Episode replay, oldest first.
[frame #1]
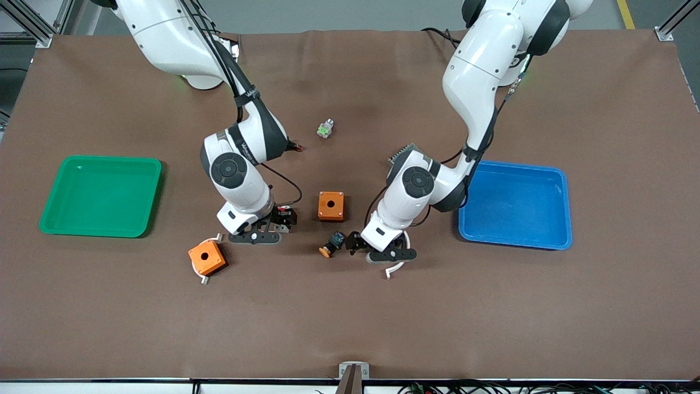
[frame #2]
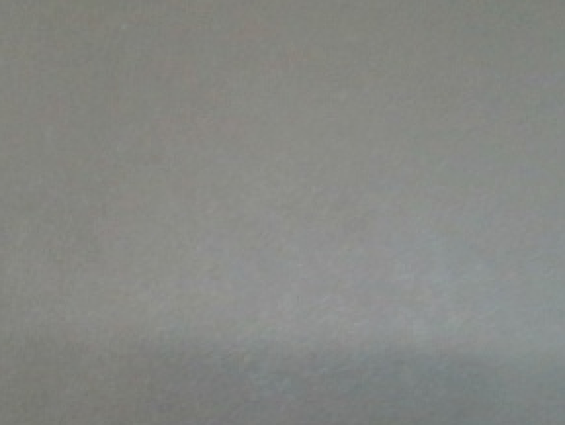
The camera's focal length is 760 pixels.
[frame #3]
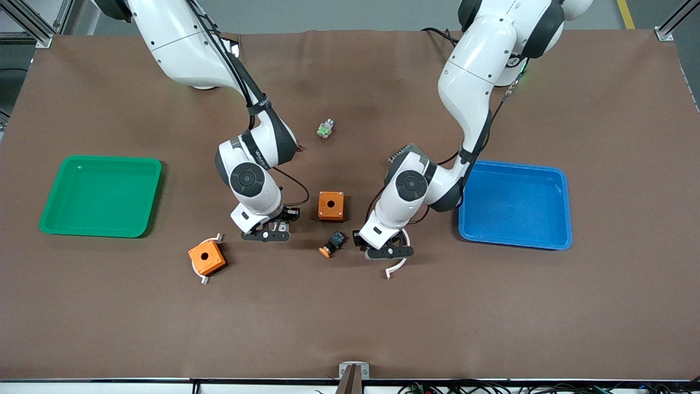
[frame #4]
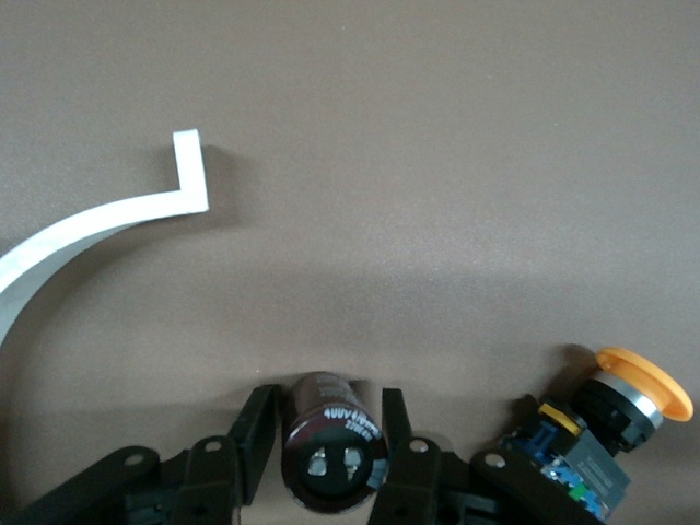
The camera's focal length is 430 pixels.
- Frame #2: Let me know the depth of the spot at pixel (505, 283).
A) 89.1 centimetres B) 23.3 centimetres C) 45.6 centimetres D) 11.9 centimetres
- B) 23.3 centimetres
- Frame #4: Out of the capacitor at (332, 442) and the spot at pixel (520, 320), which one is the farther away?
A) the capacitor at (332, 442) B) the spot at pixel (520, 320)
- B) the spot at pixel (520, 320)
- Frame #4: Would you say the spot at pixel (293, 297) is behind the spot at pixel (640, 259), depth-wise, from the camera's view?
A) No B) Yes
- A) No
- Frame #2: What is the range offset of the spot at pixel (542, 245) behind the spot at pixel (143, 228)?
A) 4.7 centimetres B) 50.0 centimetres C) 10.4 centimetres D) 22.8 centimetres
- A) 4.7 centimetres
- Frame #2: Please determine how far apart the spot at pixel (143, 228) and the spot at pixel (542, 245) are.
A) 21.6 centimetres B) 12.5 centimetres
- B) 12.5 centimetres
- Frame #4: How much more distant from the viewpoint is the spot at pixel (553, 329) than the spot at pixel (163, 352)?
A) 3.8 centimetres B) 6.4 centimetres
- A) 3.8 centimetres
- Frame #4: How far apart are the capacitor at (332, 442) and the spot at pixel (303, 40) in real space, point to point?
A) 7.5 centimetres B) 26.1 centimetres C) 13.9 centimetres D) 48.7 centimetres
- C) 13.9 centimetres
